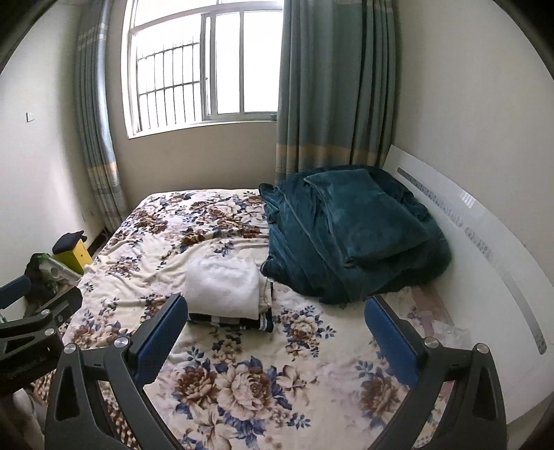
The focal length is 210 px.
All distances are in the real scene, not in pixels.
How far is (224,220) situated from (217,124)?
2.788 ft

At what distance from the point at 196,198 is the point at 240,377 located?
1.30m

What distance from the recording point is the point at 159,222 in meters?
1.26

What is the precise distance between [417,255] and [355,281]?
1.143ft

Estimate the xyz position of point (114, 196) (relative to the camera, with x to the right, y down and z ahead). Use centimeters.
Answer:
(-167.5, -35.4, 164.6)

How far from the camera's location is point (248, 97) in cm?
155.6

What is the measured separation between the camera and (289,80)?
1.30 m

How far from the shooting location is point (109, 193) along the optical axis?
1625mm

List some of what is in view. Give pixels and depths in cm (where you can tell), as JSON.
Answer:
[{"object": "heaped teal blanket", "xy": [346, 235], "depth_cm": 93.5}, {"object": "white headboard panel", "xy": [485, 260]}]

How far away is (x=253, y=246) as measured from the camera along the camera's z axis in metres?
1.14

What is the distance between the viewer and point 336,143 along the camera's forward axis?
1.61 metres

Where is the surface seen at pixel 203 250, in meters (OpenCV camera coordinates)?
(-0.407, 0.101, 1.084)

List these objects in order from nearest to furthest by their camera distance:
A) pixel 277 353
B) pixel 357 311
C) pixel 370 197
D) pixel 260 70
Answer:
pixel 277 353 → pixel 357 311 → pixel 370 197 → pixel 260 70

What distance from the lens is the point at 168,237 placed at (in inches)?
44.95

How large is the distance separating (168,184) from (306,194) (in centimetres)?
135.5

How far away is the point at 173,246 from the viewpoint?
108.8 cm

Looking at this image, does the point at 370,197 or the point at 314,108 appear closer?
the point at 370,197

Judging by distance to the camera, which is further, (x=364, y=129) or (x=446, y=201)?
(x=364, y=129)
